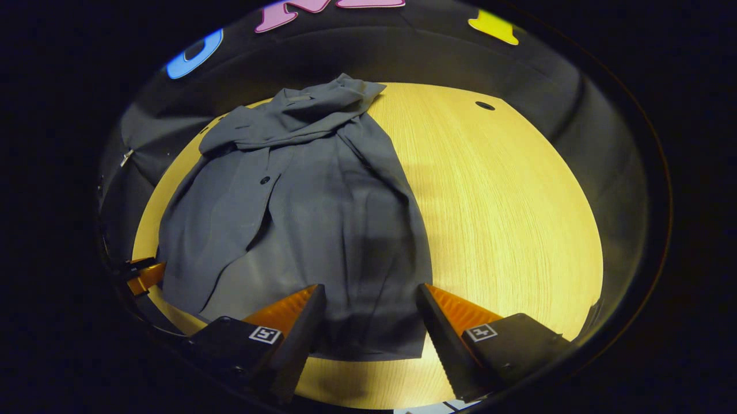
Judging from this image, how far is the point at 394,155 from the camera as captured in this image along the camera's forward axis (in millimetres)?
219

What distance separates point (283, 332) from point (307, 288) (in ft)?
0.200

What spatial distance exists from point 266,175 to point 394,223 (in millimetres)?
181

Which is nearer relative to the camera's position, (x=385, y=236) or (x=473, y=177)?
(x=385, y=236)

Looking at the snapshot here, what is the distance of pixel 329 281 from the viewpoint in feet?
0.477

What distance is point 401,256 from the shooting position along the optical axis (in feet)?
0.511

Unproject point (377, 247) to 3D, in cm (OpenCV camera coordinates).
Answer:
(0.7, 3.6, 16.2)

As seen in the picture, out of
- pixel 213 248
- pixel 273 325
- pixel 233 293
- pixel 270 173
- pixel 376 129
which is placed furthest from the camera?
pixel 376 129

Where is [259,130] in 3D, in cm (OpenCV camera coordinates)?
(-19.9, -16.6, 26.2)

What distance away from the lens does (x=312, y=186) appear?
0.655 feet

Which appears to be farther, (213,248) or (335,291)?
(213,248)

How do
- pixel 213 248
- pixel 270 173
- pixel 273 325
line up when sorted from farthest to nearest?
1. pixel 270 173
2. pixel 213 248
3. pixel 273 325

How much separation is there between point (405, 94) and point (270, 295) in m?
0.525

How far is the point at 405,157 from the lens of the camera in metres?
0.235

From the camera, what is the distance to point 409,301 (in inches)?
5.29

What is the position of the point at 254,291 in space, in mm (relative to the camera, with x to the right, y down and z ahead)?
(-112, 88, 138)

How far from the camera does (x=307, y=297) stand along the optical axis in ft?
0.390

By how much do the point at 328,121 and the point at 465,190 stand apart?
22.2 centimetres

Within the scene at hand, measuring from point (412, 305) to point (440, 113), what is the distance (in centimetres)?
37.8

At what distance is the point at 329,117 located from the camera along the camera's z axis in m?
0.246

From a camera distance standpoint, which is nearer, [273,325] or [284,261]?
[273,325]

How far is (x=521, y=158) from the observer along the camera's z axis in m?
0.227

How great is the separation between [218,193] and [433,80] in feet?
2.091
